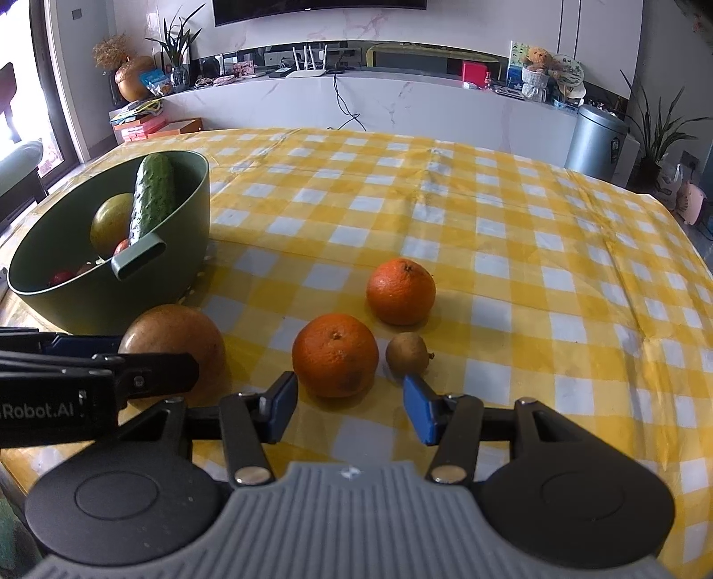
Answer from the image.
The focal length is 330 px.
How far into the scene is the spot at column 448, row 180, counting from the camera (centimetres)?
Around 36.3 centimetres.
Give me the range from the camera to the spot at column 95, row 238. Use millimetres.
I'd say 236 millimetres.
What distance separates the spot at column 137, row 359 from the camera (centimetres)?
10.8 centimetres or so.
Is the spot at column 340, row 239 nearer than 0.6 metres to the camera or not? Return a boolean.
true
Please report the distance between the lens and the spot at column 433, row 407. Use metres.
Its depth is about 0.098 metres.
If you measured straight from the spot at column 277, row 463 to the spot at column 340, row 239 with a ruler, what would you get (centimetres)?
Estimated: 19.1 centimetres.
